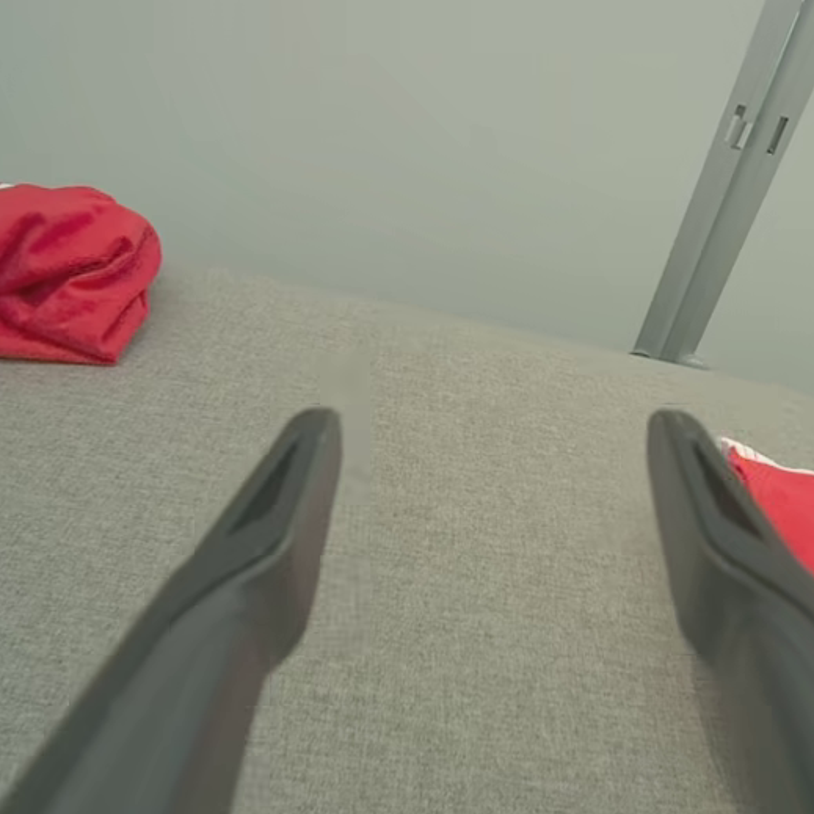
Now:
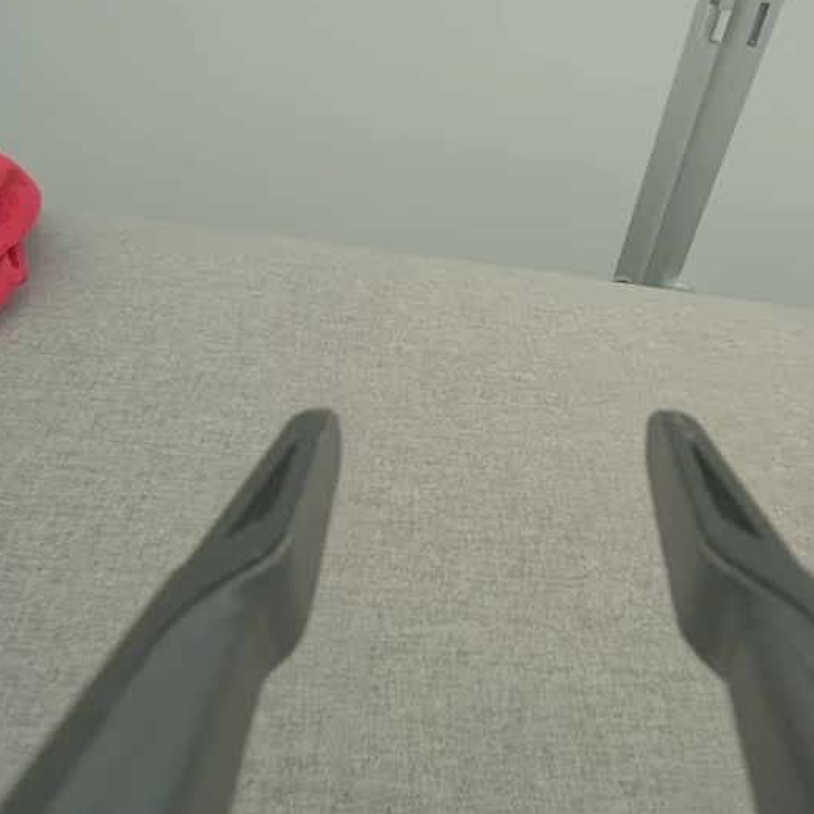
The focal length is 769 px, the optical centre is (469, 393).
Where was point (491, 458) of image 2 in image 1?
[519, 492]
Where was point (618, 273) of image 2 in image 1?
[637, 348]
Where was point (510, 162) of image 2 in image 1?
[545, 240]
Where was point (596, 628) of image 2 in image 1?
[596, 630]
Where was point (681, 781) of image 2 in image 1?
[655, 750]
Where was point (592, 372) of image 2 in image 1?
[606, 430]
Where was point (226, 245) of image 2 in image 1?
[303, 299]
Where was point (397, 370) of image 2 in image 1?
[444, 415]
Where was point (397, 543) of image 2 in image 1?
[441, 550]
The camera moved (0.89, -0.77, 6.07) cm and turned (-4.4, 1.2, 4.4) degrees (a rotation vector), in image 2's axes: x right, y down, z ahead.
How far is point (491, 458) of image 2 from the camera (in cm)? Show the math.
In image 1: (519, 492)
Lens distortion: small
With the camera's turn undone = (519, 492) rotated by (4.4, -1.2, -4.4) degrees = (508, 429)
Shift in y = 429 - 458 = -29 px
Pixels from centre = 429 - 393 = 36 px
Depth = (focal length * move down - pixels from centre * move ahead) / shift = (769 * (-0.77) - 36 * 6.07) / (-29) = (-592.13 - 218.52) / (-29) = -810.65 / (-29) = 28.0 cm
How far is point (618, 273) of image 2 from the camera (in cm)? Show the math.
In image 1: (637, 348)
Lens distortion: small
With the camera's turn undone = (637, 348) rotated by (4.4, -1.2, -4.4) degrees = (615, 276)
Shift in x = 615 - 618 = -3 px, too small to triangulate
Depth ≈ 71.0 cm
